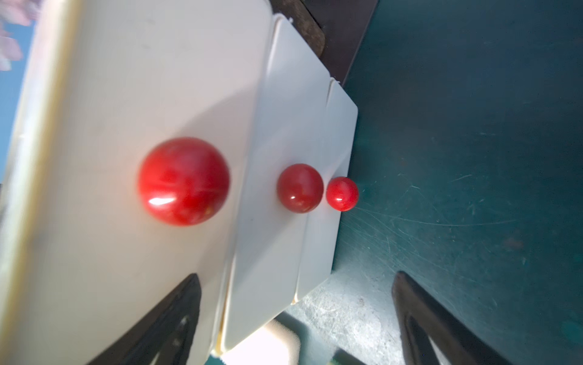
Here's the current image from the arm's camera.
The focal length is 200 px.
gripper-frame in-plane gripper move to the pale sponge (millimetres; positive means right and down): [-24, +184]
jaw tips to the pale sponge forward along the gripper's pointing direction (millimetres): 65
